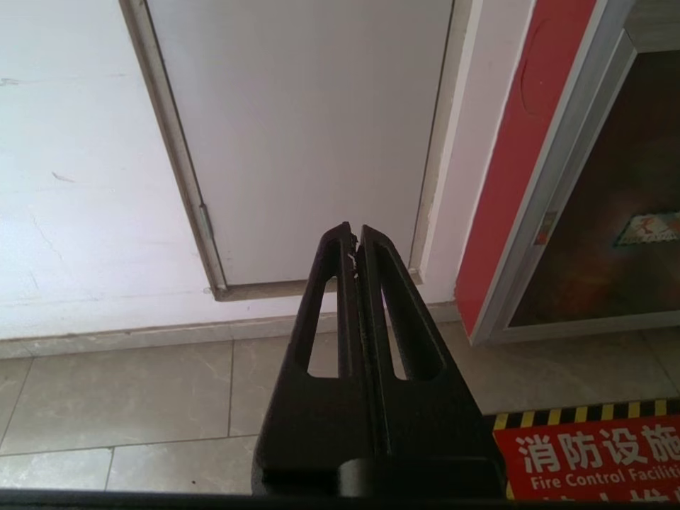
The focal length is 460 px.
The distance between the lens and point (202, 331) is 1.333m.
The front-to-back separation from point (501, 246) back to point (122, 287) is 0.211m.
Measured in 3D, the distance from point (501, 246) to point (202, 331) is 0.851m.
